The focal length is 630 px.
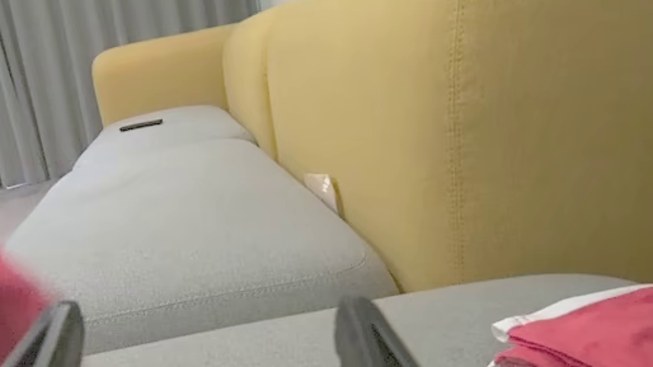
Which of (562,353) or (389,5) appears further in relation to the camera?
(389,5)

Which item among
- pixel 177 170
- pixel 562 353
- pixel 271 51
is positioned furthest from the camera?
pixel 271 51

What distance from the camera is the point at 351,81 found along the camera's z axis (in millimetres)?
920

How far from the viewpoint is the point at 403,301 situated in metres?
0.539

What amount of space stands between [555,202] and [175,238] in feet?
1.468

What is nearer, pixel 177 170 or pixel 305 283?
pixel 305 283

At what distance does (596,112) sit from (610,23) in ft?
0.263

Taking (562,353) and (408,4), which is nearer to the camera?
(562,353)

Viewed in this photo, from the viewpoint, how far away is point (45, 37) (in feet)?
11.878

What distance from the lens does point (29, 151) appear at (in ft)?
12.143

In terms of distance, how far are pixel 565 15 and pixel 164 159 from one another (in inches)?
38.99

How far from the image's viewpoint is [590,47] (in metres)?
0.654

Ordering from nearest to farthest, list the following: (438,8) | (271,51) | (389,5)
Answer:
(438,8), (389,5), (271,51)

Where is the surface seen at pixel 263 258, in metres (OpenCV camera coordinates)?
(-0.075, 0.089, 0.748)

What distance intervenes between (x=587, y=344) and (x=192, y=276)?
0.469m

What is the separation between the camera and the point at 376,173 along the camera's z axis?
84.2 cm

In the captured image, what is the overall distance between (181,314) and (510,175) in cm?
36.9

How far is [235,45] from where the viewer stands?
2.366m

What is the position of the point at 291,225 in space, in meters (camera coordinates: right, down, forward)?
(-0.048, 0.057, 0.858)

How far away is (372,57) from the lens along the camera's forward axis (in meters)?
0.817

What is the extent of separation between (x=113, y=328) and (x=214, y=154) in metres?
0.843

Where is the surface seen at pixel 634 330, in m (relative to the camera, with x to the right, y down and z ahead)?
(0.158, 0.078, 0.350)

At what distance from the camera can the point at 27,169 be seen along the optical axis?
3712 mm
